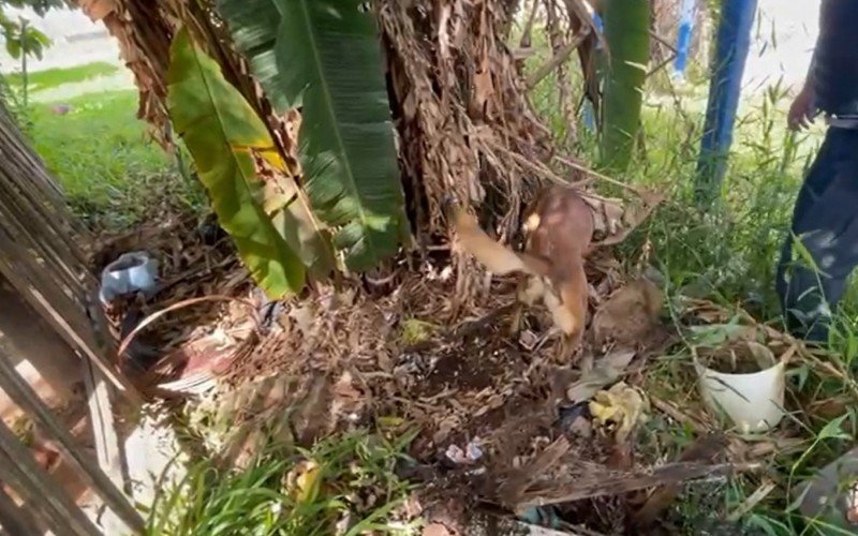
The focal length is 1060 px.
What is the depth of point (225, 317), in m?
3.908
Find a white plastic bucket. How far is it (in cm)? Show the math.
Location: (745, 391)
Edges: (698, 383), (783, 399)
Size in pixels = sqrt((783 - 698)**2 + (399 - 383)**2) = 86 px
Actual size ~ 25.2 cm
Distance = focal length * actual size / size in pixels = 1060 * 25.2 / 86 = 310.6 cm
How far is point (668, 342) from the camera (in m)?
3.348
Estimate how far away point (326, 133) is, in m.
2.907
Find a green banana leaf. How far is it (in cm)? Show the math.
Location: (238, 172)
Edges: (174, 39), (298, 289)
Size in pixels = sqrt((298 - 174)**2 + (289 - 39)**2) = 279 px
Actual size ~ 83.3 cm
Distance = focal length * actual size / size in pixels = 1060 * 83.3 / 279 = 316.5 cm
